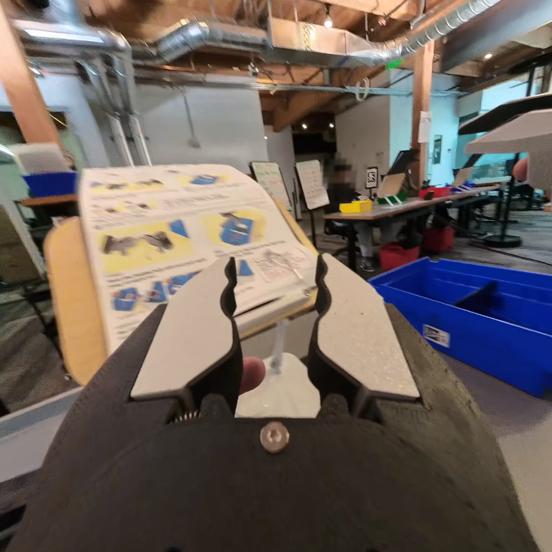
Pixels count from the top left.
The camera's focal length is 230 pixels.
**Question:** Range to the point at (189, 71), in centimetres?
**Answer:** Roughly 316.4 centimetres.

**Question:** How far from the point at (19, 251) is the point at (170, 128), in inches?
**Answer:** Around 149.2 inches.

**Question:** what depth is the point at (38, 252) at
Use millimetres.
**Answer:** It's about 2948 millimetres away.

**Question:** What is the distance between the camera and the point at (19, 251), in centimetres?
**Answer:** 444.0 centimetres or so.

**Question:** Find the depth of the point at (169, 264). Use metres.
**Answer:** Somewhere near 0.302 metres.

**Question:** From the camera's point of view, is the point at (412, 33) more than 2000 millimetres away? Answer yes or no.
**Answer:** Yes

